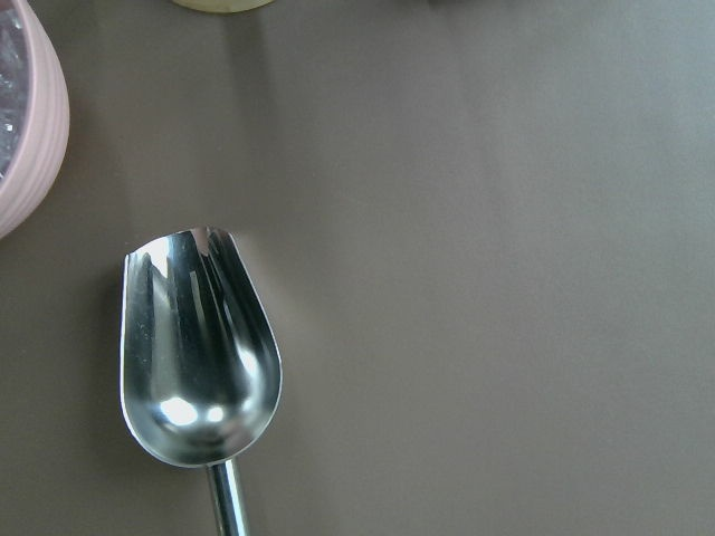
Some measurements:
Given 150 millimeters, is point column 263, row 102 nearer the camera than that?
no

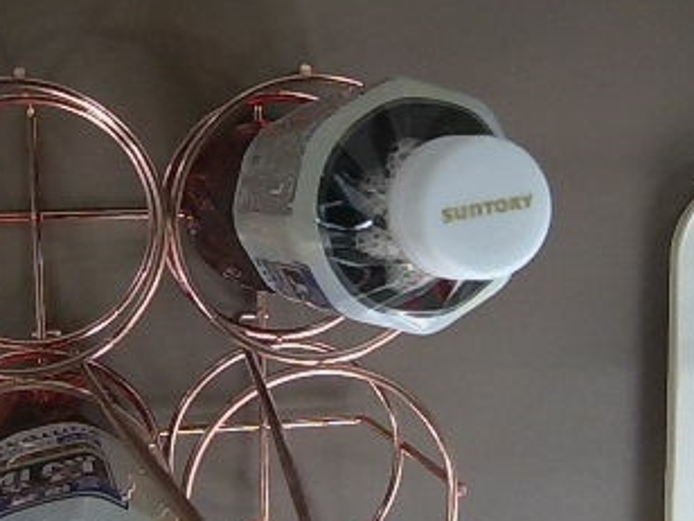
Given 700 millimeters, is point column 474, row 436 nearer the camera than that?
yes

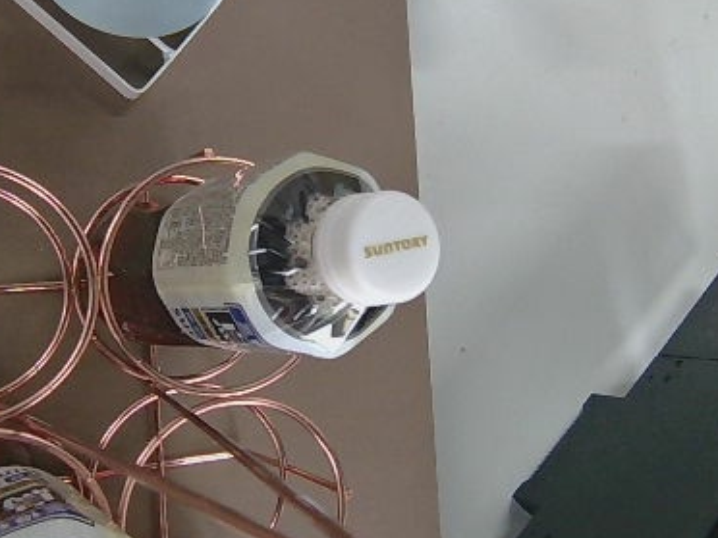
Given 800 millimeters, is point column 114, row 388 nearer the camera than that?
yes

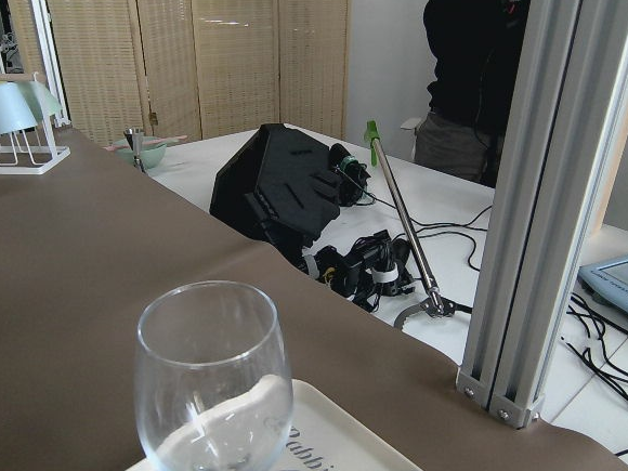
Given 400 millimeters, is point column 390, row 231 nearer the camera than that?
no

